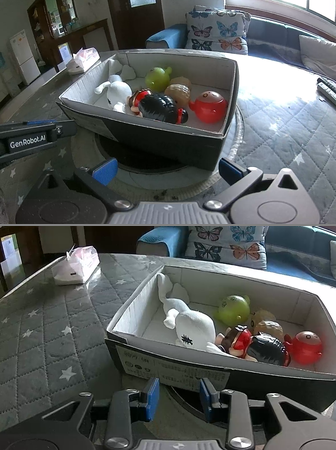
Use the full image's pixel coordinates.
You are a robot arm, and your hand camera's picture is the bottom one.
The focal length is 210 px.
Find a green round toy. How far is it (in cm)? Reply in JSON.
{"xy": [233, 309], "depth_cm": 29.0}
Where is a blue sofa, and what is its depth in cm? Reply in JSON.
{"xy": [305, 239], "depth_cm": 145.2}
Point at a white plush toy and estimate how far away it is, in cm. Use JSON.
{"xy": [195, 325], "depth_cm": 25.6}
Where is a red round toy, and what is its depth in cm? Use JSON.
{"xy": [307, 348], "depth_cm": 23.7}
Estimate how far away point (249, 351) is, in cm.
22.6
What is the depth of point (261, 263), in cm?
135.9
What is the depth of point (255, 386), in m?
0.193
